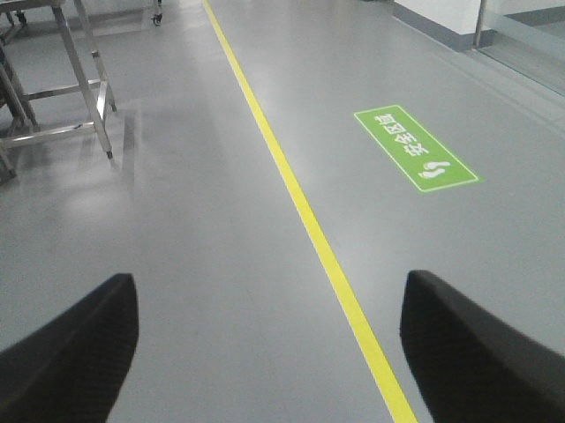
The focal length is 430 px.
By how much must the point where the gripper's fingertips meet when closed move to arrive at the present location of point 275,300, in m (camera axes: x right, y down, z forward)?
(0.010, 0.283, 1.144)

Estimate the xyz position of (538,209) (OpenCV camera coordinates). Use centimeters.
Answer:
(100.7, 6.4, 166.9)

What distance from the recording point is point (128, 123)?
8.161ft

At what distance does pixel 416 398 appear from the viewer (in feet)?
3.355

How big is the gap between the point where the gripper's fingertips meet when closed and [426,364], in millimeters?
47

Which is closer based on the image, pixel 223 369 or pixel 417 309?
pixel 417 309

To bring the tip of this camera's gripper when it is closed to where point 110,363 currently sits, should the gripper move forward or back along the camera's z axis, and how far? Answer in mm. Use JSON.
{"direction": "back", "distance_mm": 18}

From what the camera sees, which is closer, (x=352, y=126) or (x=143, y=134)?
(x=352, y=126)

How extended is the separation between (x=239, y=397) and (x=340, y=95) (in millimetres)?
1916

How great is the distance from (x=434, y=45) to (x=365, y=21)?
0.760 meters

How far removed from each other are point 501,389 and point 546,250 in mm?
1703

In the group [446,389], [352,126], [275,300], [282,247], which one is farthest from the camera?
[352,126]

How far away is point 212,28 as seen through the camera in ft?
12.483

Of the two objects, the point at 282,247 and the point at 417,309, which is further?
the point at 282,247

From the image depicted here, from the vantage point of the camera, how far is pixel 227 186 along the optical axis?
177.4 centimetres

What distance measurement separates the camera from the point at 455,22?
9.771ft

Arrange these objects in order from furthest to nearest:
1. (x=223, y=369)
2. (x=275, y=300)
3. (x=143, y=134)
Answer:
(x=143, y=134), (x=275, y=300), (x=223, y=369)

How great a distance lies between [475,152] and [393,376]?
1295mm

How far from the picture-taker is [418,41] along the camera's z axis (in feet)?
10.424

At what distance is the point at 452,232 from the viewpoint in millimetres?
1442

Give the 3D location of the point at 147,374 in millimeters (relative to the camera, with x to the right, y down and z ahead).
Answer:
(-312, 457, 1104)

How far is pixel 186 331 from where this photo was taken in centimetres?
119.9

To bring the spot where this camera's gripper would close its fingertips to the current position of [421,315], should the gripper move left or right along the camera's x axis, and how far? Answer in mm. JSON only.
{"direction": "right", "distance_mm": 42}

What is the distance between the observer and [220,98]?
266.1cm

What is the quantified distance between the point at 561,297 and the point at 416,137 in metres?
1.011

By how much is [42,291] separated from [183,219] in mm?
549

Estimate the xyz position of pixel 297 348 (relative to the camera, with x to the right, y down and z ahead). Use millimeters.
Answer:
(64, 406, 1136)
